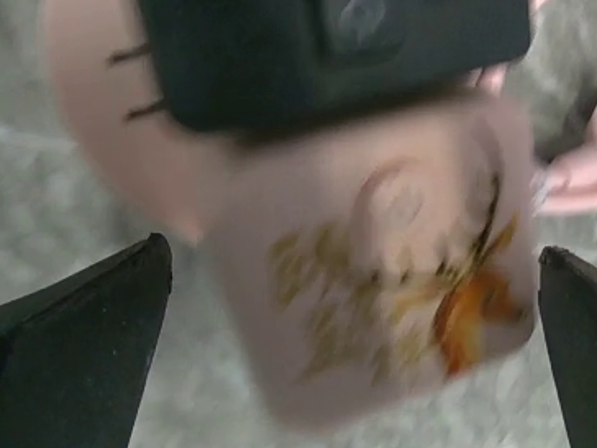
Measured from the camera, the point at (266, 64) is 8.6 cm away.
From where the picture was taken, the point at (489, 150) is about 10.6 cm away.
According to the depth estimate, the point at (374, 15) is 8.5 cm from the camera.
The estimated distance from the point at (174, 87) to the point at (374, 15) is 2.8 cm.
